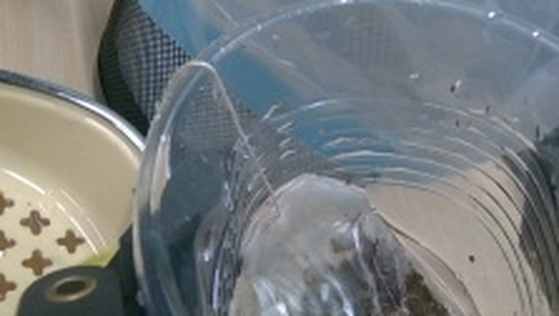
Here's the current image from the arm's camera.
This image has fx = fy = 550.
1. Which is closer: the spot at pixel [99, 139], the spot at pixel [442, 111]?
The spot at pixel [442, 111]
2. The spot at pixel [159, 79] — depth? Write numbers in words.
Twenty-nine centimetres
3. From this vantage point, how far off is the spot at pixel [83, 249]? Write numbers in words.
Seventeen centimetres
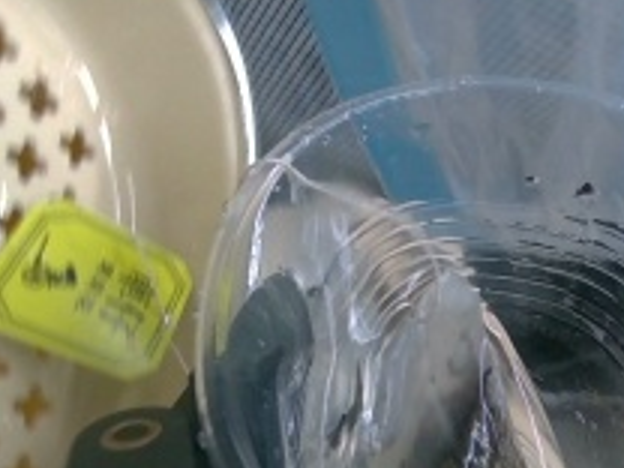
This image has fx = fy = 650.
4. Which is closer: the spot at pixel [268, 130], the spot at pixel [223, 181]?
The spot at pixel [223, 181]
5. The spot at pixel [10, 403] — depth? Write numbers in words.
Thirteen centimetres
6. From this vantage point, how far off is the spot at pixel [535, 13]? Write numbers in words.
Sixteen centimetres
